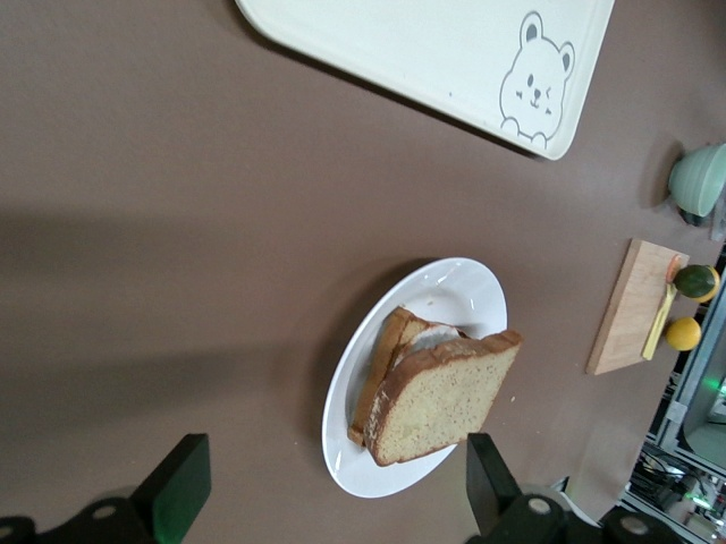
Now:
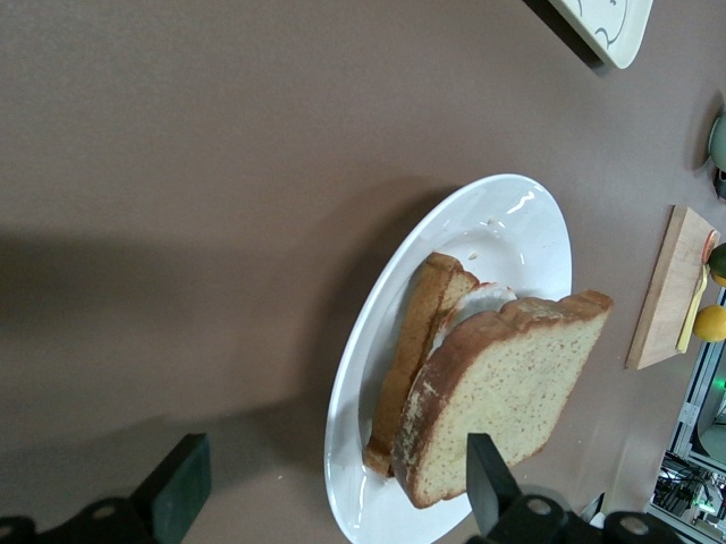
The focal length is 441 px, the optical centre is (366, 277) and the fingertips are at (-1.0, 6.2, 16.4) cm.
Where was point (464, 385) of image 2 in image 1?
[405, 394]
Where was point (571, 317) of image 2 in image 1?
[482, 353]
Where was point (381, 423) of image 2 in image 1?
[359, 413]
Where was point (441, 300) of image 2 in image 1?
[400, 338]
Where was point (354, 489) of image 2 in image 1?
[342, 452]
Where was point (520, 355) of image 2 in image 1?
[444, 376]
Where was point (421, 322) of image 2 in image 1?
[387, 351]
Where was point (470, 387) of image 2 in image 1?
[409, 395]
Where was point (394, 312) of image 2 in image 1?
[371, 343]
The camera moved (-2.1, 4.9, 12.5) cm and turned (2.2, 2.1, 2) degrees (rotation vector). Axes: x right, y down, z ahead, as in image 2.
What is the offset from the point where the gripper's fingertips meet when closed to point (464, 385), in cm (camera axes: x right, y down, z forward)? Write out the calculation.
In image 1: (405, 394)
Lens distortion: small
Without the rotation = (405, 394) rotated by (-2.2, -2.1, -2) degrees = (393, 411)
Disparity in x = 393 - 464 = -71 px
Pixels from centre = 393 - 366 = 27 px
Depth = (focal length * move right - pixels from centre * move ahead) / disparity = (441 * (-2.1) - 27 * 12.5) / (-71) = (-926.1 - 337.5) / (-71) = -1263.6 / (-71) = 17.8 cm
Right of the camera = (x - centre x) * depth / focal length = (464 - 366) * 17.8 / 441 = 4.0 cm
Down from the camera = (y - centre y) * depth / focal length = (385 - 277) * 17.8 / 441 = 4.4 cm
Offset = (right, down, depth) - fingertips = (4.0, 4.4, 17.8) - (-1.0, 6.2, 16.4) = (5.0, -1.8, 1.4) cm
Is that point where the fingertips would close? no
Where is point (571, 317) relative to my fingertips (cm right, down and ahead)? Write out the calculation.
In image 1: (482, 353)
Lens distortion: small
Without the rotation = (482, 353) rotated by (-2.2, -2.1, -2) degrees = (469, 366)
Disparity in x = 469 - 571 = -102 px
Pixels from centre = 469 - 366 = 103 px
Depth = (focal length * move right - pixels from centre * move ahead) / disparity = (441 * (-2.1) - 103 * 12.5) / (-102) = (-926.1 - 1287.5) / (-102) = -2213.6 / (-102) = 21.7 cm
Right of the camera = (x - centre x) * depth / focal length = (571 - 366) * 21.7 / 441 = 10.1 cm
Down from the camera = (y - centre y) * depth / focal length = (317 - 277) * 21.7 / 441 = 2.0 cm
Offset = (right, down, depth) - fingertips = (10.1, 2.0, 21.7) - (-1.0, 6.2, 16.4) = (11.1, -4.2, 5.3) cm
Is that point where the fingertips would close? no
